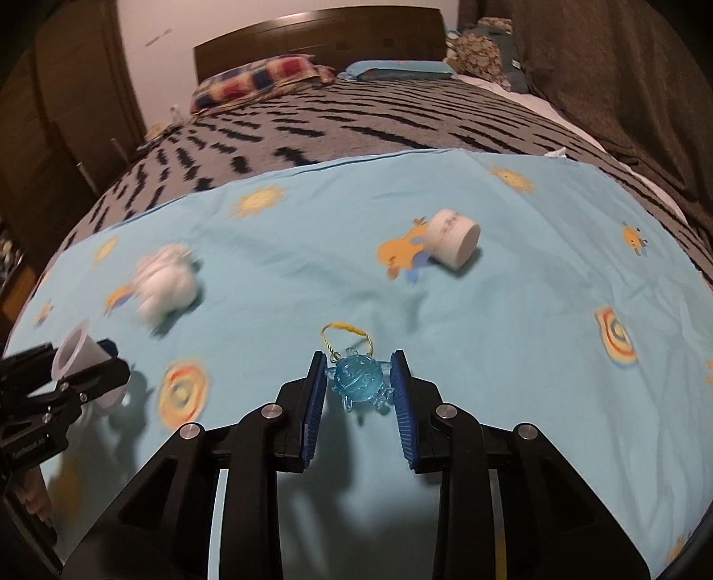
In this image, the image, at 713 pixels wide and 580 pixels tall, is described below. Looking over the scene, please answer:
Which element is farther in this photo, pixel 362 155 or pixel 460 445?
pixel 362 155

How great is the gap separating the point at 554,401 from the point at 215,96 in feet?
4.858

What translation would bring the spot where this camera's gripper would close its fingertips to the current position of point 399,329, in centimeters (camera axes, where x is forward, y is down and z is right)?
(1.9, -1.7, 2.3)

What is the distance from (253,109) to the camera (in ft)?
2.896

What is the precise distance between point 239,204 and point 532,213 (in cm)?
30.5

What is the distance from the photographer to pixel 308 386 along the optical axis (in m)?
0.093

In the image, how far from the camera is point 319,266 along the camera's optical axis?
0.625ft

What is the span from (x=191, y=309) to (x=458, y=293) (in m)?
0.189

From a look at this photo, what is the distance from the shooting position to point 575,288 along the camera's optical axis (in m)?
0.149

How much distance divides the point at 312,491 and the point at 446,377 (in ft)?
0.273

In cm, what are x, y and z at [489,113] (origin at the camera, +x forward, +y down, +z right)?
(52.8, -46.2, 34.2)

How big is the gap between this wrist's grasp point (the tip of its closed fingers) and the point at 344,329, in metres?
0.030

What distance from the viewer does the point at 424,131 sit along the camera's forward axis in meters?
0.386

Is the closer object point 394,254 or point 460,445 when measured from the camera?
point 460,445

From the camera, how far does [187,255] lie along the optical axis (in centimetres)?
19.1

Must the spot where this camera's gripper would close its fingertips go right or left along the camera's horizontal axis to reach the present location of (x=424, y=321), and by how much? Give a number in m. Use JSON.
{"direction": "right", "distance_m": 0.038}

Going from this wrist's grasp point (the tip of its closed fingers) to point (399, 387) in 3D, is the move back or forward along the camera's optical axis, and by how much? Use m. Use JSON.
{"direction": "back", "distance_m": 0.034}

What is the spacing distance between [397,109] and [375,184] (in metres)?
0.407

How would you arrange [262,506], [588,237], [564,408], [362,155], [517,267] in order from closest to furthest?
1. [262,506]
2. [564,408]
3. [517,267]
4. [588,237]
5. [362,155]

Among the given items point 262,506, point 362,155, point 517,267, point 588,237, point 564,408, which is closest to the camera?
point 262,506

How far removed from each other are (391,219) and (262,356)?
0.480ft

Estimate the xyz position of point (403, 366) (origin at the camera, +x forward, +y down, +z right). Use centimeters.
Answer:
(10.6, 2.9, 1.9)

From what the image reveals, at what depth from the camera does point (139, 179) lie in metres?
0.540

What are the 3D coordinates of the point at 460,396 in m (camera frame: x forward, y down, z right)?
(0.117, 0.049, 0.049)

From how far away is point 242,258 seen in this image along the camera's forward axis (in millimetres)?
210

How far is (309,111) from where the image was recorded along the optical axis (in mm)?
602

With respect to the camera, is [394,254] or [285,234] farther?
[285,234]
